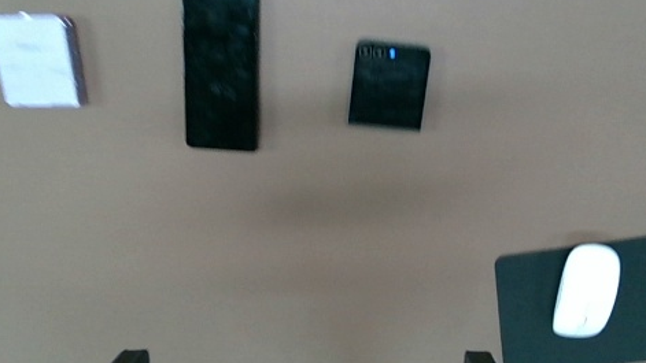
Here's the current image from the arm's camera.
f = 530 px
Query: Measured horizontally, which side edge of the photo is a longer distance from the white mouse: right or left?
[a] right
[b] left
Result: [b] left
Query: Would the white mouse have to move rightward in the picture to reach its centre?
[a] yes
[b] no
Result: [b] no
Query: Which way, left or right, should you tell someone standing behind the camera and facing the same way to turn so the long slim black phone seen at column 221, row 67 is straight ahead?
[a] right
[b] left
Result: [b] left
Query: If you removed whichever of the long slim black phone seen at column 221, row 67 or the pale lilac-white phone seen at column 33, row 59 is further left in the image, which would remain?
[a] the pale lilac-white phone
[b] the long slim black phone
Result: [b] the long slim black phone
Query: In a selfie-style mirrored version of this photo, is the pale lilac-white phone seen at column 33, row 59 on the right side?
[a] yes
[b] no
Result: [a] yes
